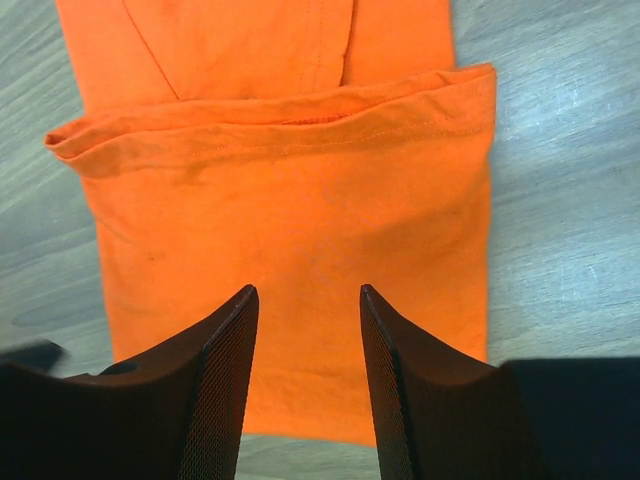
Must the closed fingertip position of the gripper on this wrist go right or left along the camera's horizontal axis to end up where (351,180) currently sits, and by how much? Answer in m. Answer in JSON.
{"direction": "right", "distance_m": 0.021}

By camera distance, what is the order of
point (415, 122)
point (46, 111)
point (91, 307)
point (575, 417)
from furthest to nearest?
point (91, 307)
point (46, 111)
point (415, 122)
point (575, 417)

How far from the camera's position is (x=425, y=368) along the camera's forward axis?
0.07 meters

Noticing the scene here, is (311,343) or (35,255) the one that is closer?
(311,343)

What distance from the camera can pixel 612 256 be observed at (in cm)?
17.3

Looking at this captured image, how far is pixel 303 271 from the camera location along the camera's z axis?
0.22 metres

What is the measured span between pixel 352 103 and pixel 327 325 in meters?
0.12

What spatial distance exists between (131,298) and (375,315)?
0.21 metres

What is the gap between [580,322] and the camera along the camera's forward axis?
0.601 ft

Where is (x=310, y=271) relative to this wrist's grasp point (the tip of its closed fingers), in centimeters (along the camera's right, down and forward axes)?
(-0.1, -0.3, 7.1)

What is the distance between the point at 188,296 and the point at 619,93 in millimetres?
244

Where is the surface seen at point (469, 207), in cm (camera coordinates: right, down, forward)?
(7.0, -1.6, 18.6)

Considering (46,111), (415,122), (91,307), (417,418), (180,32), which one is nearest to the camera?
(417,418)

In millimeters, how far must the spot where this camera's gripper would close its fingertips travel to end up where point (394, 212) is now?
73

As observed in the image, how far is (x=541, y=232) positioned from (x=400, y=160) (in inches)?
2.88

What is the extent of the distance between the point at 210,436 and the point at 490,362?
16.1 centimetres

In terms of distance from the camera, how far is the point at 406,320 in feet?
0.35

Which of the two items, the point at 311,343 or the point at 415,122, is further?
the point at 311,343

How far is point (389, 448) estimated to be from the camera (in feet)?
0.28

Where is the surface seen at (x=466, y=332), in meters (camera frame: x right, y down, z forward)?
(0.072, 0.045, 0.196)

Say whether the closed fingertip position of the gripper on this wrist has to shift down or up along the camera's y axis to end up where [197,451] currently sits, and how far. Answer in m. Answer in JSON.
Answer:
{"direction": "down", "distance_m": 0.023}

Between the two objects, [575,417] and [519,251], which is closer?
[575,417]

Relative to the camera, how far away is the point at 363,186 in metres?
0.20

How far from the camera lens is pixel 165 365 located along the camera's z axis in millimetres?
77

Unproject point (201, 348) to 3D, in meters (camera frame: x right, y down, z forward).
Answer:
(-0.027, 0.024, 0.088)

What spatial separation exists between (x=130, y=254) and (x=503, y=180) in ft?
0.73

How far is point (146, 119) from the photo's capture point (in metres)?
0.21
